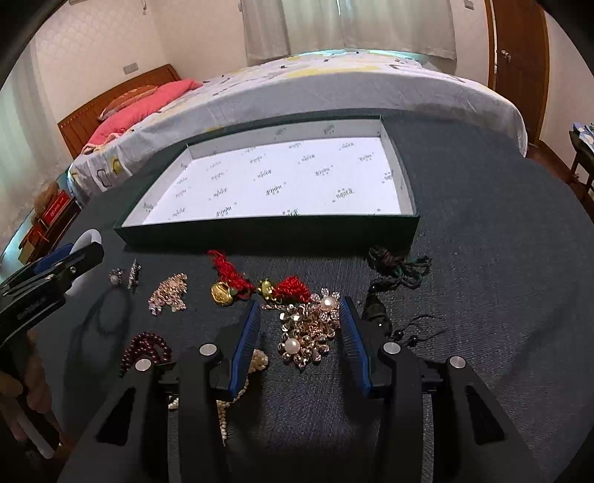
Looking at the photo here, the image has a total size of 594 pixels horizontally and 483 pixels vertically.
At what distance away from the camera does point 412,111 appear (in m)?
0.386

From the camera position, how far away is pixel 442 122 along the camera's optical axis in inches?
13.45

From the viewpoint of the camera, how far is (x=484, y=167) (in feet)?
0.720

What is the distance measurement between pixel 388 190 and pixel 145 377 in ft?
0.763

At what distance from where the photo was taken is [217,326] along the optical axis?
0.501 ft

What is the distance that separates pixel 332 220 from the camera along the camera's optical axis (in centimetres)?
15.2

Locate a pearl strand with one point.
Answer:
[257,362]

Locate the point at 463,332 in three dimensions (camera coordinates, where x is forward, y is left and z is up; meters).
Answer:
(0.114, -0.108, -0.055)

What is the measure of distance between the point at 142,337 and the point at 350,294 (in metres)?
0.169

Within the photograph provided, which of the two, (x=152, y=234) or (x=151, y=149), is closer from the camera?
(x=152, y=234)

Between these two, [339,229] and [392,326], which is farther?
[339,229]

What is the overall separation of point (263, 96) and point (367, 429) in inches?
23.82

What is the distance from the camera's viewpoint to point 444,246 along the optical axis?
0.159 metres

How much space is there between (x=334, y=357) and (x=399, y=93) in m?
0.513

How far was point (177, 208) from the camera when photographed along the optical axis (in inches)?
10.35

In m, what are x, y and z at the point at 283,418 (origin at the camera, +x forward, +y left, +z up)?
(0.106, 0.010, -0.099)

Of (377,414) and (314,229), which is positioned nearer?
(377,414)

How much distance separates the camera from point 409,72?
364 millimetres
